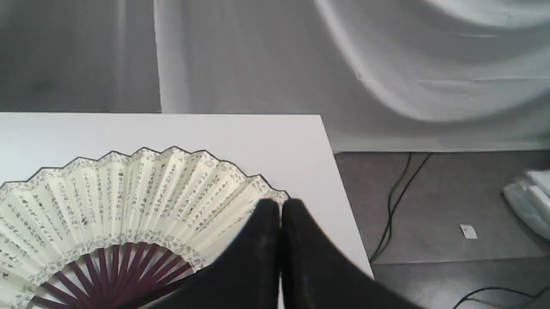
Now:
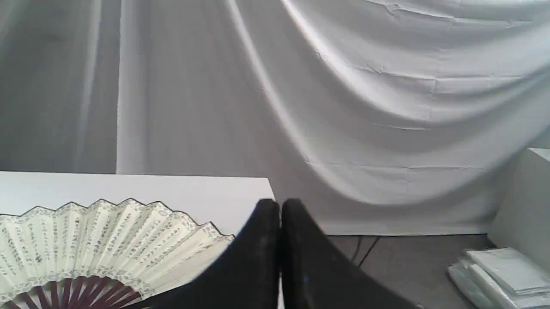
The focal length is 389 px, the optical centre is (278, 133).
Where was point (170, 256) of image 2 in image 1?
[219, 217]
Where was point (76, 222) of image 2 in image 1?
[120, 175]
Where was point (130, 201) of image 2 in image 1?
[174, 150]
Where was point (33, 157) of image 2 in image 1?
[77, 77]
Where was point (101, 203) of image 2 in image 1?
[144, 153]
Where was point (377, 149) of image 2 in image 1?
[439, 62]
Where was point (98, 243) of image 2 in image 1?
[143, 201]
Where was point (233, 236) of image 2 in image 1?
[283, 193]
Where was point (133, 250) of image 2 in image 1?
[180, 211]
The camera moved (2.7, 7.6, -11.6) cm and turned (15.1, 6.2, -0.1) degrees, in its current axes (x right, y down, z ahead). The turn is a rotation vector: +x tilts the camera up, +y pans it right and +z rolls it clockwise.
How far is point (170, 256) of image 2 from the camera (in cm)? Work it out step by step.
Match in image 1: (219, 217)
Lens distortion: small
Corrected for the turn = (219, 217) rotated by (-15.1, -6.2, 0.1) degrees = (166, 337)
Parallax in y = 337 - 256 = 81 px
Pixels from centre = 337 - 133 = 204 px
Depth = (focal length * move down - pixels from centre * move ahead) / parallax = (389 * 7.6 - 204 * (-11.6)) / 81 = (2956.4 - (-2366.4)) / 81 = 5322.8 / 81 = 65.7 cm
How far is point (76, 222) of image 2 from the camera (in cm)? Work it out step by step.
Match in image 1: (120, 175)
Lens distortion: small
Corrected for the turn = (120, 175) rotated by (-15.1, -6.2, 0.1) degrees = (55, 290)
Parallax in y = 290 - 222 = 68 px
Pixels from centre = 290 - 133 = 157 px
Depth = (focal length * move down - pixels from centre * move ahead) / parallax = (389 * 7.6 - 157 * (-11.6)) / 68 = (2956.4 - (-1821.2)) / 68 = 4777.6 / 68 = 70.3 cm
